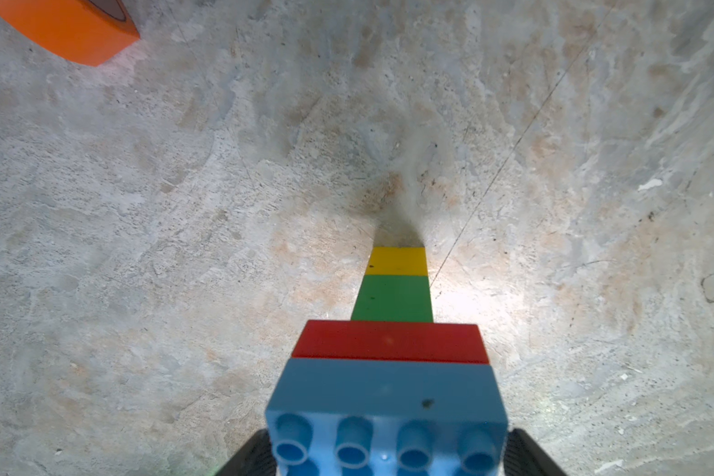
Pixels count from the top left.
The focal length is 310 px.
(1) sideways and vertical correction to aim the gripper at the blue brick at (426, 410)?
A. right: 0.010 m, down: 0.021 m
B. right: 0.010 m, up: 0.021 m
Solution: B.
(2) Robot, how far forward along the gripper's axis is the green brick at (392, 298) from your fingertips?
A. 0.196 m
B. 0.100 m
C. 0.051 m
Solution: C.
(3) Give the vertical distance between the gripper's pointing direction and the green brick at (392, 298) in the hand-mounted camera view. Measure in metres.
Solution: Up: 0.016 m.
(4) Camera-to-blue brick at (426, 410) range?
A. 0.080 m
B. 0.118 m
Solution: A.
